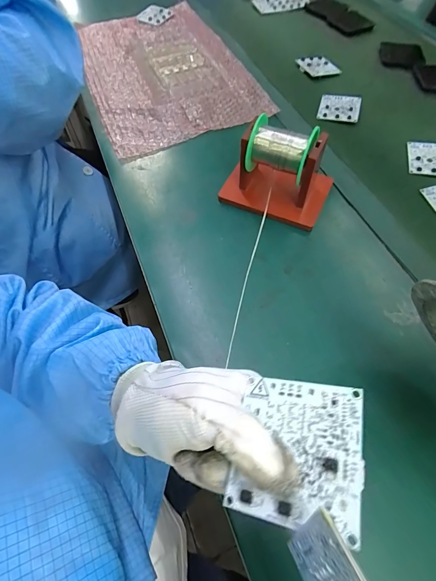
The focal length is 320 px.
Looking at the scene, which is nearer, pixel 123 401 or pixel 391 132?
pixel 123 401

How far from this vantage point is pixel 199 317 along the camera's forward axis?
1.184 feet

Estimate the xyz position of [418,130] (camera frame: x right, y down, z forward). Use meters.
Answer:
(0.331, -0.265, 0.523)

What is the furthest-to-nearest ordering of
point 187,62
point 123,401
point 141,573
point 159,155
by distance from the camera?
point 187,62 > point 159,155 > point 141,573 > point 123,401

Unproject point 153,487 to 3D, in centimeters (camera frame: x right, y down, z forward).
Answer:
(-7.3, 22.3, 35.7)

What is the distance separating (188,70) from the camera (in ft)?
2.027

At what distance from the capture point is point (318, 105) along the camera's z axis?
563 millimetres

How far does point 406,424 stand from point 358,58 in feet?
2.302

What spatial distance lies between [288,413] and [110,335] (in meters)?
0.147

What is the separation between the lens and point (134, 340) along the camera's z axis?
0.837 feet

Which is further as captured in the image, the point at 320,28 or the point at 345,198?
the point at 320,28

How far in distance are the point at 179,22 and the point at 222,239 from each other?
593 mm

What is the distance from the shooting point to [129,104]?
0.562 m

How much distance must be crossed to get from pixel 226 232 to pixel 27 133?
1.028 feet

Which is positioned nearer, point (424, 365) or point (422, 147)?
point (424, 365)

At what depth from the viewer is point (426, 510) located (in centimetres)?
26.9

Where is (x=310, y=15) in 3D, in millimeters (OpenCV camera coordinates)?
(217, -645, 743)

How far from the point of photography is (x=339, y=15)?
2.406ft

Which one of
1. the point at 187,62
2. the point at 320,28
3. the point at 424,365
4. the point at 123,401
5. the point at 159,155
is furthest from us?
the point at 320,28

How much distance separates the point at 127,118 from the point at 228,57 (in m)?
0.260

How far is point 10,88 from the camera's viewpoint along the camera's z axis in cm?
38.5

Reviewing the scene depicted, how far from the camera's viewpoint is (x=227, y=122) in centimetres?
54.0

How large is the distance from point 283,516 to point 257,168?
1.308 feet
